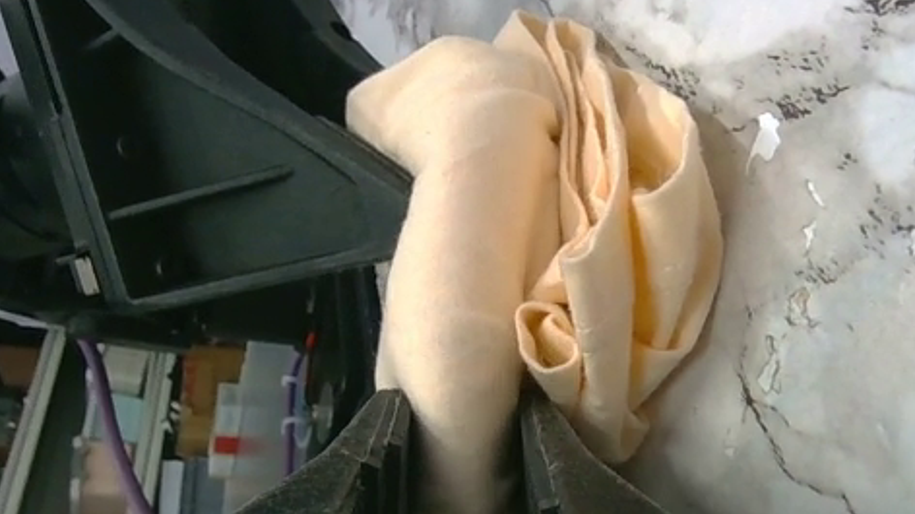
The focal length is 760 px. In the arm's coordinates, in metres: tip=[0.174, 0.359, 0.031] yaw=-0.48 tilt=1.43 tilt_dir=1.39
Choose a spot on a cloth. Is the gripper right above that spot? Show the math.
Cloth: at (559, 255)
Where the gripper would land: (589, 421)
Gap right in the picture ≈ 0.031 m (measured parallel to the ground, though from here the point appears left of the landing spot)
Gap up in the picture ≈ 0.020 m
Picture right, in the arm's axes = (cos(yaw), sin(yaw)) = (cos(-0.48), sin(-0.48)) = (0.887, -0.462)
Picture up, in the arm's axes = (-sin(yaw), cos(yaw)) = (0.462, 0.887)
Move = gap right × picture right + gap up × picture up = 0.031 × (0.887, -0.462) + 0.020 × (0.462, 0.887) = (0.037, 0.003) m
Goal = tip + move = (0.174, 0.359) + (0.037, 0.003) = (0.211, 0.362) m
Distance to move = √(0.037² + 0.003²) = 0.037 m
Lined up (within 0.02 m)? 0.037 ≥ 0.02, so no
